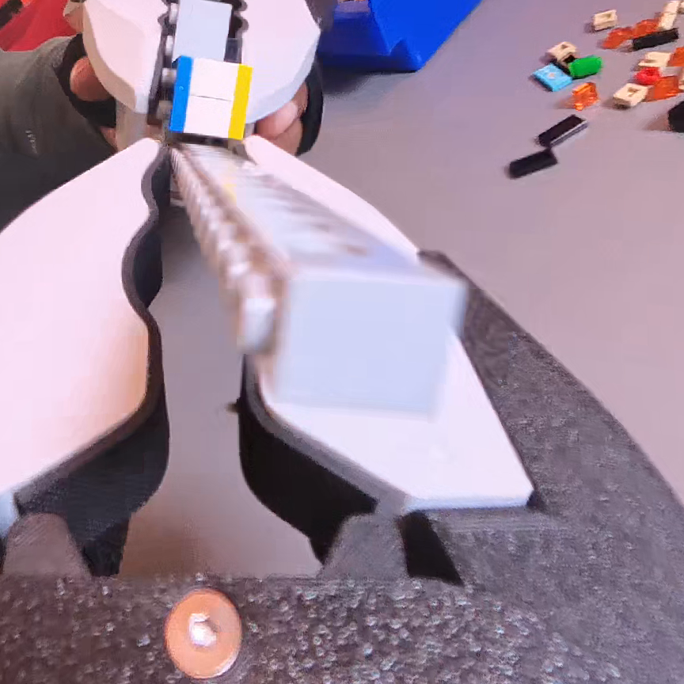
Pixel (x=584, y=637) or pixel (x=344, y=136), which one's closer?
Pixel (x=584, y=637), by the look of it.
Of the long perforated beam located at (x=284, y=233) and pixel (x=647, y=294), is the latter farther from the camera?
Yep
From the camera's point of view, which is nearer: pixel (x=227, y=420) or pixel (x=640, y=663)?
Pixel (x=640, y=663) is closest.
